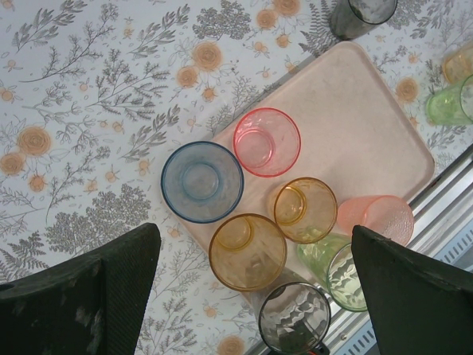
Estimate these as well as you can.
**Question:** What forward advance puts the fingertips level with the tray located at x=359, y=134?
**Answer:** Roughly 12.1 in.

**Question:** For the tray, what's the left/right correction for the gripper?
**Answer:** Approximately 6.5 in to the right.

